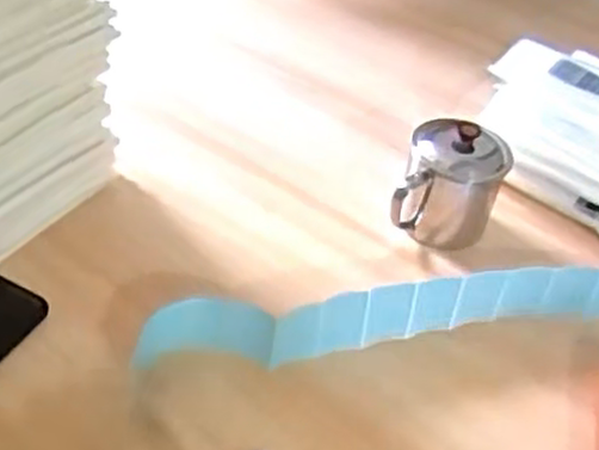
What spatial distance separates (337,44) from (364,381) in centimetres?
49.5

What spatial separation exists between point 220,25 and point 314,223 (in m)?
0.355

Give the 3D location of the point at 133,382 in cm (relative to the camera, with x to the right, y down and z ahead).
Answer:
(-12.7, 11.9, 64.5)

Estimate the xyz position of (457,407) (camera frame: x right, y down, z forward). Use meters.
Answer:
(0.122, 0.140, 0.677)

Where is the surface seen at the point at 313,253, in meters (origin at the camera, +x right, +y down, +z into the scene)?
(0.012, 0.025, 0.779)

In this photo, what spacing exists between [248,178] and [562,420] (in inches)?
14.27

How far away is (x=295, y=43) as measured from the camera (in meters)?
1.031

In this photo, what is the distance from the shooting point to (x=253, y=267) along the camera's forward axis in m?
0.761

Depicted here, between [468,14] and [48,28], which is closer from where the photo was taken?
[48,28]

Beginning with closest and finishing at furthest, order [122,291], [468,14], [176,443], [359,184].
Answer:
[176,443] → [122,291] → [359,184] → [468,14]

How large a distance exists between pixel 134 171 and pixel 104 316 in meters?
0.179

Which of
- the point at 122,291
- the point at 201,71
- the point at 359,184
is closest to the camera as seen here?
the point at 122,291

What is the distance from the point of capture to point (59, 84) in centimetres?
67.7

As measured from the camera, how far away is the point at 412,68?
1.014m

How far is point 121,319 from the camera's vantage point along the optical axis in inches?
27.09

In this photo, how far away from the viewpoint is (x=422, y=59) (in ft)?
3.407

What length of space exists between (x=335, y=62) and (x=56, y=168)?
408 mm

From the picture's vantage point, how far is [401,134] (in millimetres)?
915

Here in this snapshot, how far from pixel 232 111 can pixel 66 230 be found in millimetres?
256

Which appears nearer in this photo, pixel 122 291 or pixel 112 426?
pixel 112 426

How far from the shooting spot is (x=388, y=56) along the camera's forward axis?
3.375ft

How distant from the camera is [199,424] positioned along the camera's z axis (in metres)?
0.629

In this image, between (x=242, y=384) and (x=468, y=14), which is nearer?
(x=242, y=384)
